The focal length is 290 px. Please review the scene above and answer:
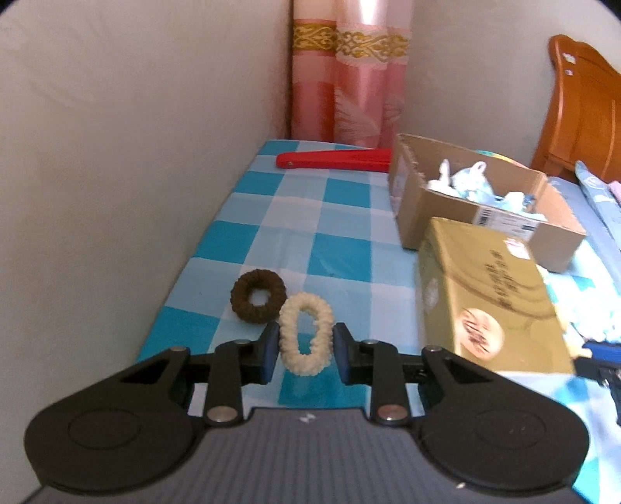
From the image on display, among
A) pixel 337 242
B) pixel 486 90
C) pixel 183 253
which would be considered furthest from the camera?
pixel 486 90

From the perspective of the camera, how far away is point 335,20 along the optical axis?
1.320 feet

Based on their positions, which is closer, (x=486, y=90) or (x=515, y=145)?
(x=486, y=90)

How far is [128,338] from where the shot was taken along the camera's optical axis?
6.75 inches

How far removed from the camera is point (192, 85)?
19.8 centimetres

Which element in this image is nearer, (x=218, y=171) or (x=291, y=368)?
(x=291, y=368)

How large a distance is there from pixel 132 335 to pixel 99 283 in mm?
55

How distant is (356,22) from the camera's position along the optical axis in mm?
349

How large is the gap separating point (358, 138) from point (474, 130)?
2.616 ft

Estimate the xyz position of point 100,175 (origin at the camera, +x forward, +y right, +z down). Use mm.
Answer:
(128, -117, -48)

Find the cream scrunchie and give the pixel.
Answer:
(306, 333)

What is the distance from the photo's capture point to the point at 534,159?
0.853 meters

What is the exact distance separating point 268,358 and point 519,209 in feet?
1.116

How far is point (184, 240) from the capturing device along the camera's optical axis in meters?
0.243

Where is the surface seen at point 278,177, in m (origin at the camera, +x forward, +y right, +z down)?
(0.361, -0.037, -0.107)

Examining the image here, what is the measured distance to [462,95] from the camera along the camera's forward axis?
2.829 ft

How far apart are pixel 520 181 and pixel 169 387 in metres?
0.437

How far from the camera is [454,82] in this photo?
836mm
